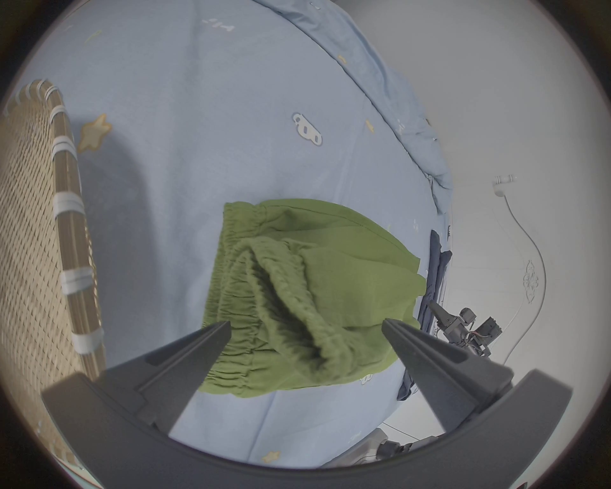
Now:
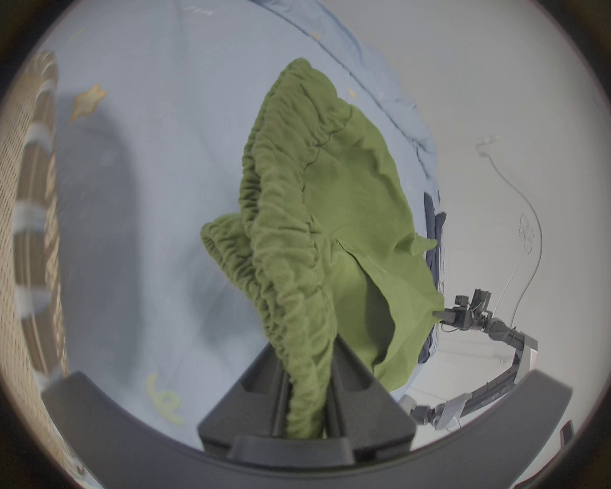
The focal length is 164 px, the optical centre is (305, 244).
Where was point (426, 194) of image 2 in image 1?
[433, 231]
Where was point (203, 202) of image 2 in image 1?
[191, 254]
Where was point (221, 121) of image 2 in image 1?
[216, 168]
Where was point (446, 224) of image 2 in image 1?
[451, 264]
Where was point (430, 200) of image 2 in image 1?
[437, 238]
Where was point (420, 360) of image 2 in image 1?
[399, 397]
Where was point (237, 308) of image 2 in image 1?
hidden
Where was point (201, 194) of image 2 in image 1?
[190, 247]
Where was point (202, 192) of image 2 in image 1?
[191, 245]
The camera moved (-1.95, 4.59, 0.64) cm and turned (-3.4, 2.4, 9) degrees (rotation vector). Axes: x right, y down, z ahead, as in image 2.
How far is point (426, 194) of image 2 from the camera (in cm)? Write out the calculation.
In image 1: (433, 231)
Lens distortion: too large to triangulate
Estimated depth: about 55.9 cm
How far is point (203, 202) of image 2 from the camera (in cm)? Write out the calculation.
In image 1: (191, 254)
Lens distortion: too large to triangulate
Estimated depth: about 10.3 cm
